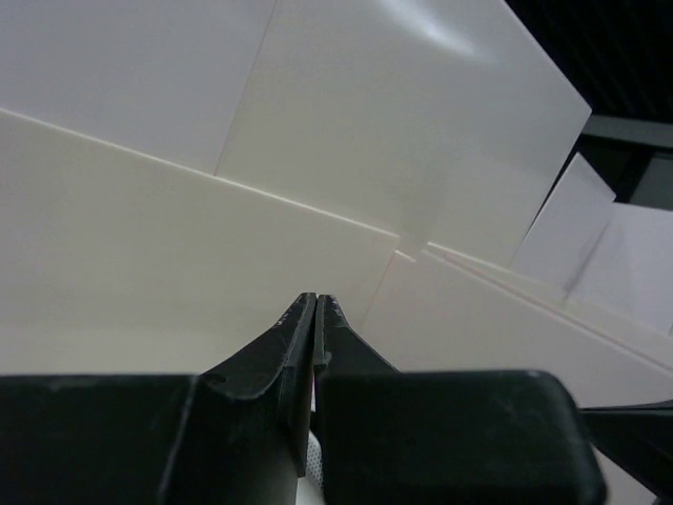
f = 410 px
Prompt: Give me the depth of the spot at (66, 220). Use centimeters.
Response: 64.0 cm

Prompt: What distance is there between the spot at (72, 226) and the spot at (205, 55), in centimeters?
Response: 35.4 cm

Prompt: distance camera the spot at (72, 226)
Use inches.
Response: 25.5 in

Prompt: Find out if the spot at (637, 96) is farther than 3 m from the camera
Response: no

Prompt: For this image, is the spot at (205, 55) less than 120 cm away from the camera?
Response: yes

